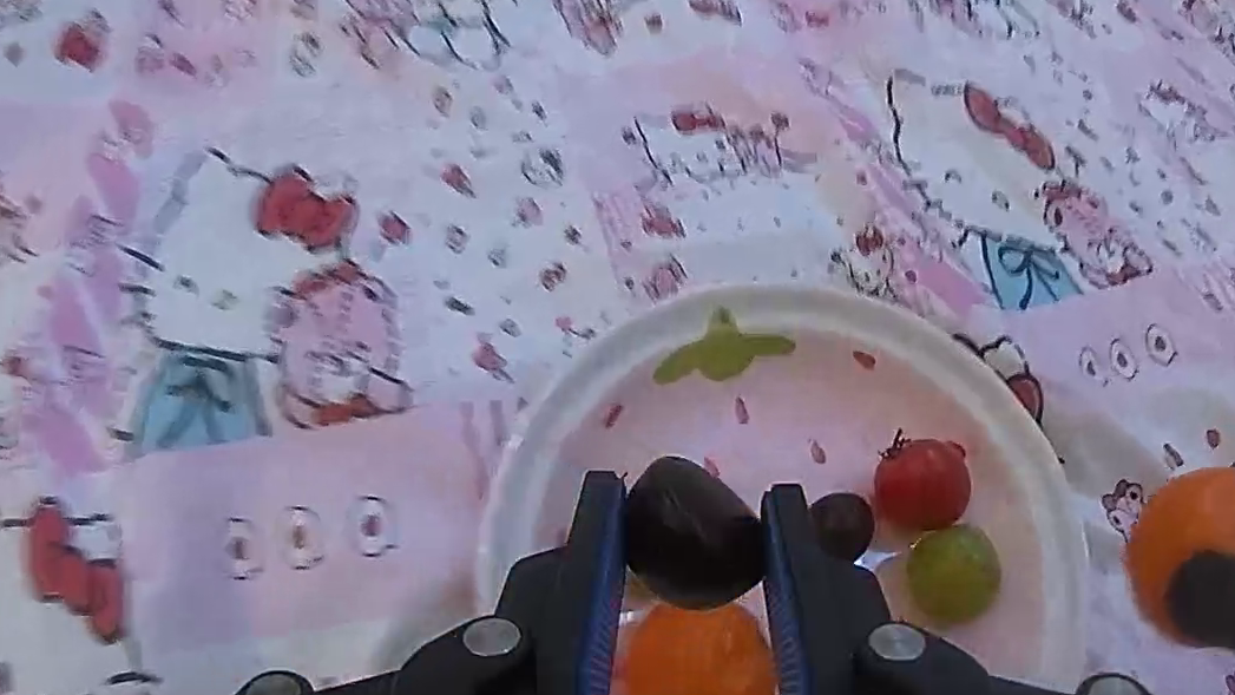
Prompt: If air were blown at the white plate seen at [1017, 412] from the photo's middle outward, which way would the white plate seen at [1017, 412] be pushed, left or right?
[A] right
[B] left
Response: [A] right

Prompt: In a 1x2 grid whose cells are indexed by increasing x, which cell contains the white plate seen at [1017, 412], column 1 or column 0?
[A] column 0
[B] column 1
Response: [B] column 1

